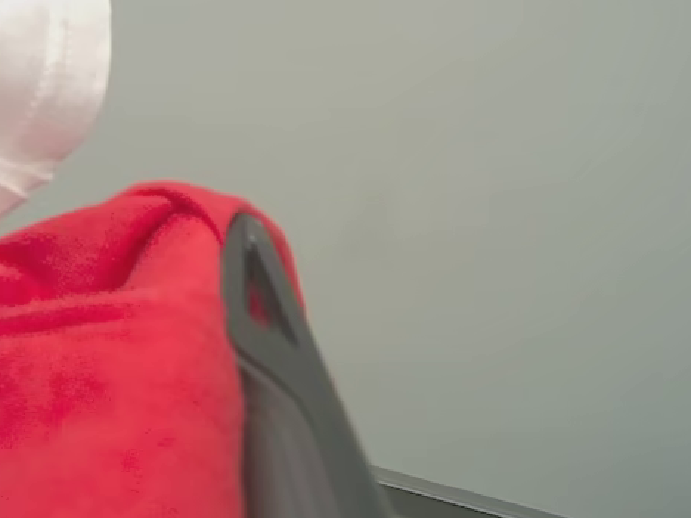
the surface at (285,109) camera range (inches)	23
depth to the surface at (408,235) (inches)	24
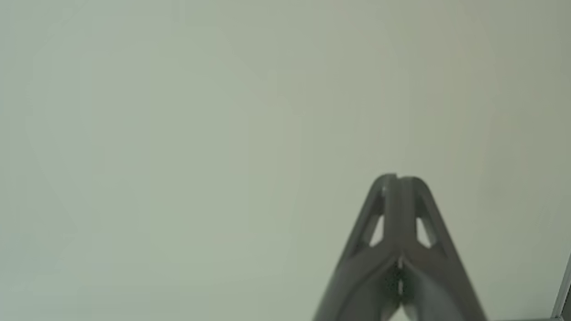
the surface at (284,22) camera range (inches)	24
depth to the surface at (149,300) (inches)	35
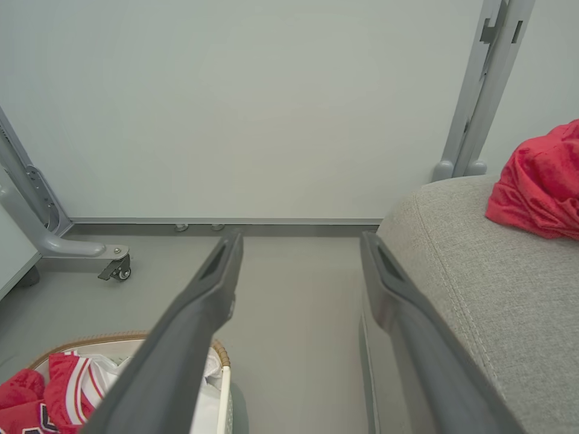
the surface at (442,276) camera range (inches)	11
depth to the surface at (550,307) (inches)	8
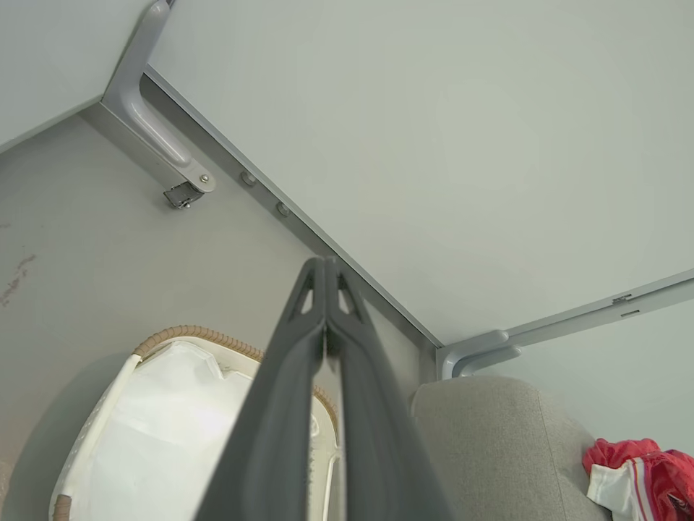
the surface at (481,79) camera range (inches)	21
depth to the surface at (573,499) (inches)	19
